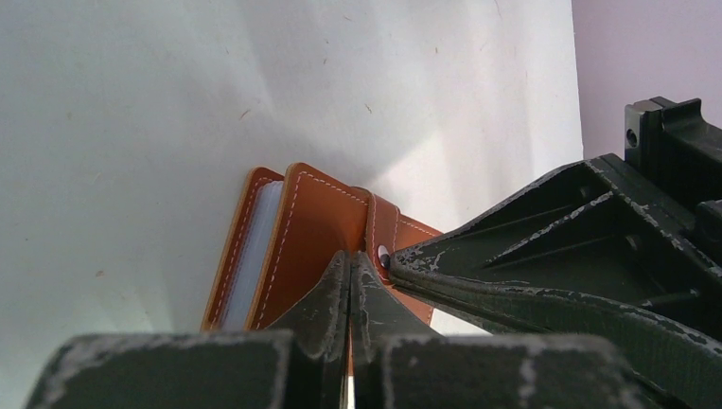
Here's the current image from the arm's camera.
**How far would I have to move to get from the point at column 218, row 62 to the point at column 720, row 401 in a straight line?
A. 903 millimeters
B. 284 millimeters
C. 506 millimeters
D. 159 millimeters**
D. 159 millimeters

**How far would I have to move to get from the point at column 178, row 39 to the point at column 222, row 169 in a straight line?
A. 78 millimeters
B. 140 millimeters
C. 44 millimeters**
C. 44 millimeters

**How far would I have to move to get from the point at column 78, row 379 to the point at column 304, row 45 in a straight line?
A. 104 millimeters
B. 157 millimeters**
B. 157 millimeters

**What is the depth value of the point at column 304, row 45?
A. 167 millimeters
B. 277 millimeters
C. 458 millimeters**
A. 167 millimeters

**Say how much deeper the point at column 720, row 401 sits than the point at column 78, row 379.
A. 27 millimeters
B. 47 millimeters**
B. 47 millimeters

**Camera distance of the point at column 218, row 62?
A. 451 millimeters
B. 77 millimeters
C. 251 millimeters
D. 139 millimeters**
D. 139 millimeters

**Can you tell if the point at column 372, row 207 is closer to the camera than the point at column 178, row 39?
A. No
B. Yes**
A. No

